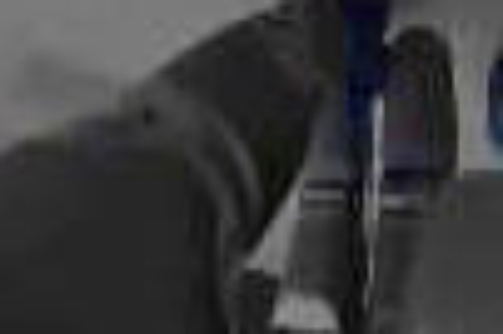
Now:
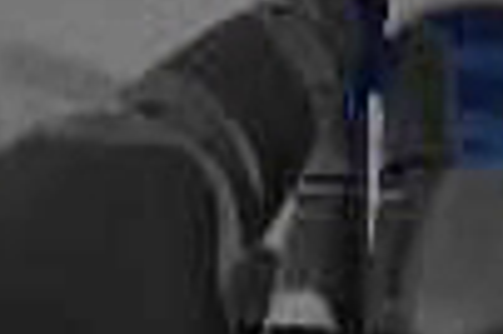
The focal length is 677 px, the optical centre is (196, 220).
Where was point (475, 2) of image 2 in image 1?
out of view
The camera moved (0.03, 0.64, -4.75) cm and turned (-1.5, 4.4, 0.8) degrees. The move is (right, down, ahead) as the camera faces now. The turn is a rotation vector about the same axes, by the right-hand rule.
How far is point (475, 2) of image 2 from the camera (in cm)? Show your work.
Match in image 1: out of view, so can't triangulate
Estimated depth ≈ 16.5 cm
